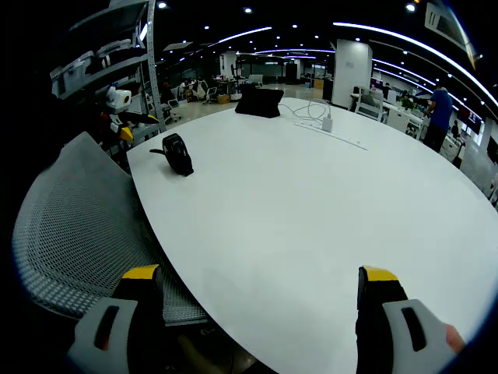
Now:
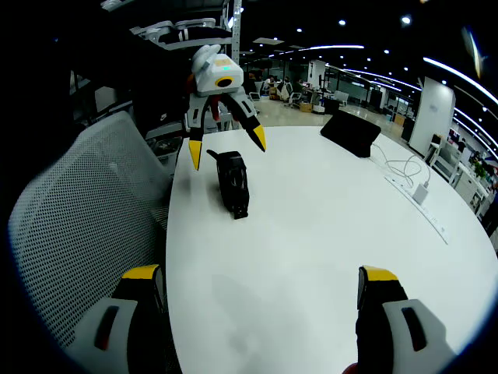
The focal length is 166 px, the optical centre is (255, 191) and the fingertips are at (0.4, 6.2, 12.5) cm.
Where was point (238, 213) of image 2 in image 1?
[186, 172]
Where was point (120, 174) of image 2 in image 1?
[95, 182]
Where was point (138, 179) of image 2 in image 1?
[109, 183]
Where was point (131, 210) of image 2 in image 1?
[111, 209]
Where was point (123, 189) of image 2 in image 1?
[100, 194]
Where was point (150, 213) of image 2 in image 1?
[127, 209]
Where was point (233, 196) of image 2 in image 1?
[179, 161]
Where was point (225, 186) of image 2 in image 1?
[172, 157]
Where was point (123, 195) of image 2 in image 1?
[102, 199]
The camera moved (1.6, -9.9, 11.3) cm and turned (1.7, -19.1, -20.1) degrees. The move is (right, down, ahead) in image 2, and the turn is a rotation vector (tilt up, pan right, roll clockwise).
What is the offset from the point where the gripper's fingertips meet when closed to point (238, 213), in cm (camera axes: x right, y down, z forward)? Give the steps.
In image 1: (186, 172)
Lens distortion: too large to triangulate
Depth by eye ≈ 27.6 cm
Right of the camera = (x − centre x) × depth ÷ focal length = (238 − 255) × 27.6 ÷ 166 = -2.8 cm
Down from the camera = (y − centre y) × depth ÷ focal length = (213 − 191) × 27.6 ÷ 166 = 3.7 cm
Offset = (right, down, depth) − fingertips = (-2.8, 3.7, 27.6) − (0.4, 6.2, 12.5) = (-3.2, -2.5, 15.1) cm
Between the fingers? no
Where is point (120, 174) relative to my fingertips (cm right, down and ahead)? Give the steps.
In image 1: (95, 182)
Lens distortion: too large to triangulate
Depth by eye ≈ 19.9 cm
Right of the camera ≈ -21.4 cm
Down from the camera ≈ -2.7 cm
Offset = (right, down, depth) − fingertips = (-21.4, -2.7, 19.9) − (0.4, 6.2, 12.5) = (-21.8, -8.9, 7.4) cm
Between the fingers? no
